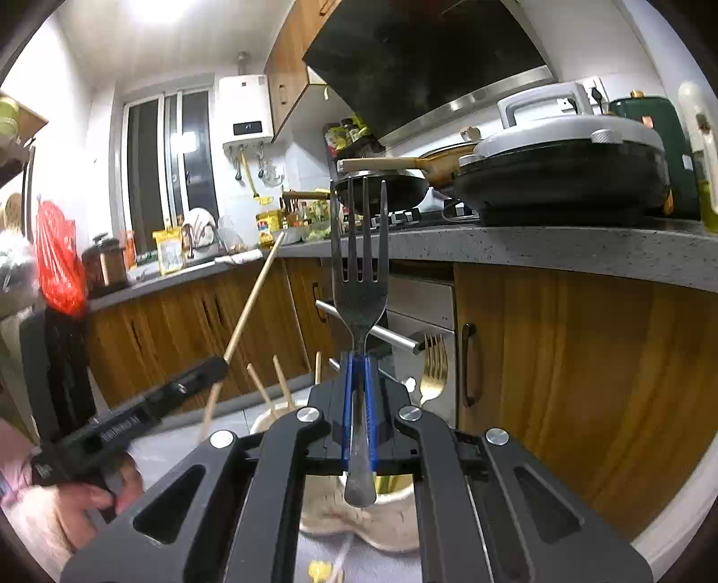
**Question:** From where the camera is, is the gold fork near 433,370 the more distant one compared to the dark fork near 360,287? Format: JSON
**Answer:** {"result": true}

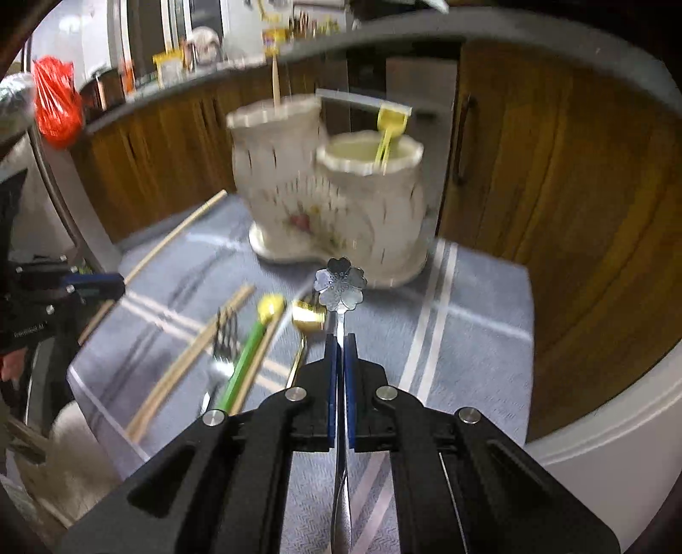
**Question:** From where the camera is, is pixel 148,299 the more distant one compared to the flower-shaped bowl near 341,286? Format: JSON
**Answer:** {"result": true}

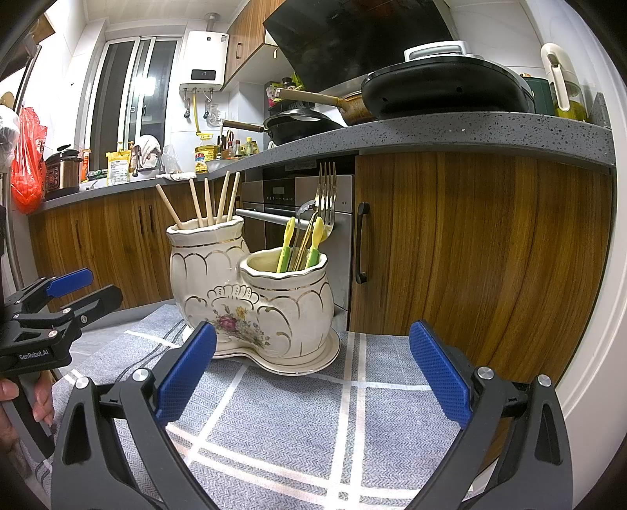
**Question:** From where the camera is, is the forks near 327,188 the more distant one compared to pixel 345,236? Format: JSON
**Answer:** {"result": false}

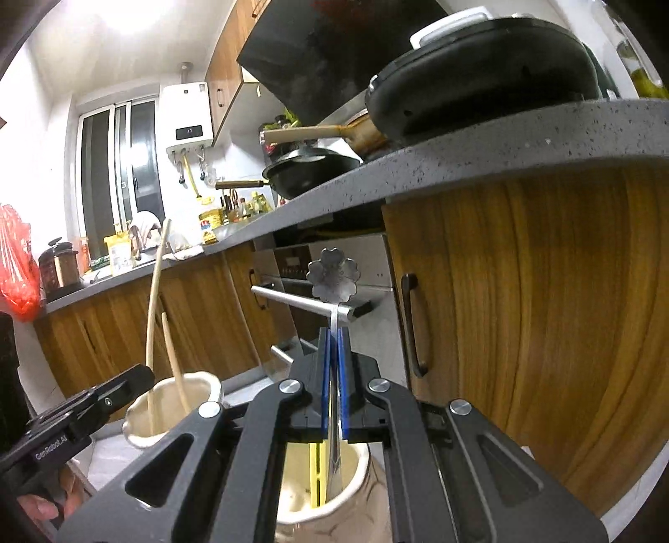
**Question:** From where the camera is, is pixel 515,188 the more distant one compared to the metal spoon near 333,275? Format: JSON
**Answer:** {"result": true}

